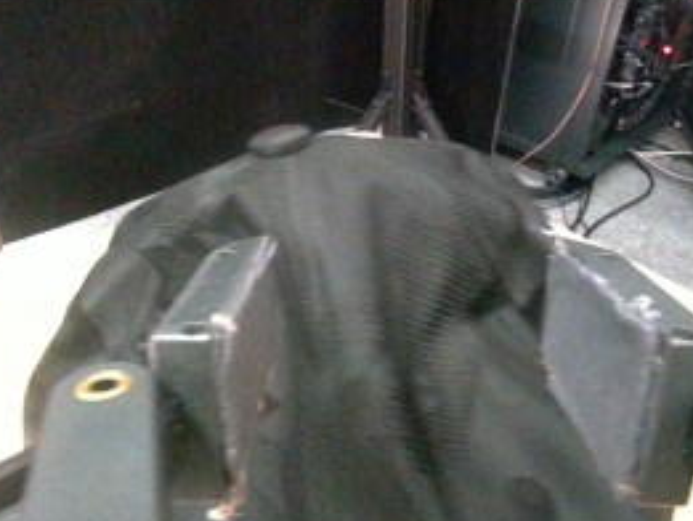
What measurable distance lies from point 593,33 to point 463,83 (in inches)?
13.62

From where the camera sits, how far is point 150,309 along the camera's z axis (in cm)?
15.4

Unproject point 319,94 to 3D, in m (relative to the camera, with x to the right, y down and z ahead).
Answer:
(-0.075, -0.476, 1.654)

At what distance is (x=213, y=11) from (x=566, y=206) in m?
1.124

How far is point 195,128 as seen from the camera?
1473 mm

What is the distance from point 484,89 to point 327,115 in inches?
18.01

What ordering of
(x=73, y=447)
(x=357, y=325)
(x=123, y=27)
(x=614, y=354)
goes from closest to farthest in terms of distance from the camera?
1. (x=73, y=447)
2. (x=614, y=354)
3. (x=357, y=325)
4. (x=123, y=27)

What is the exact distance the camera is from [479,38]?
1488mm

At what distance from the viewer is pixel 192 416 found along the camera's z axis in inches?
2.86

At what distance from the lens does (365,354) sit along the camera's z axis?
0.414 feet

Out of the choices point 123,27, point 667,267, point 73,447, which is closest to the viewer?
point 73,447

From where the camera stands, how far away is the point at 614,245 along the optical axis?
1568mm

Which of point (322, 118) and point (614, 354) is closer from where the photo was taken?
point (614, 354)

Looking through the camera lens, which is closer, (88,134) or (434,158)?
(434,158)

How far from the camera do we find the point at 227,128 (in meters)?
1.531

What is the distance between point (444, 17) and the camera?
1.536 metres

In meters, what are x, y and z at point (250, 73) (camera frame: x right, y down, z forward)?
(-0.246, -0.483, 1.488)

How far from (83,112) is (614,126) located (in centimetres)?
147.4

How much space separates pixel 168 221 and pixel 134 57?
1295 millimetres

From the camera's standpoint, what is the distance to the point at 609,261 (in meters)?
0.092

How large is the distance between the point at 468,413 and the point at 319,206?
0.202ft

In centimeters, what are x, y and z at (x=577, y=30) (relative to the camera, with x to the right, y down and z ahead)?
(59.0, -58.7, 145.8)

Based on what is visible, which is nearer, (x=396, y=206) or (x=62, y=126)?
(x=396, y=206)
